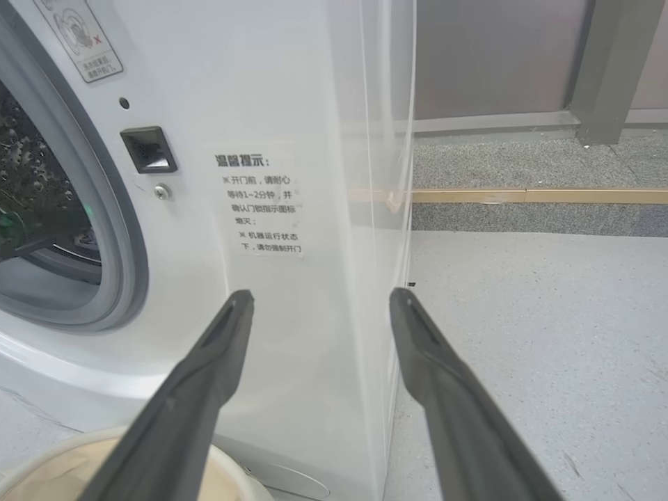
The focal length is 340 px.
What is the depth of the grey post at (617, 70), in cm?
79.0
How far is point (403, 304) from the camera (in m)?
0.10
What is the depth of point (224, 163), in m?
0.14
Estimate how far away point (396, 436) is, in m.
0.51
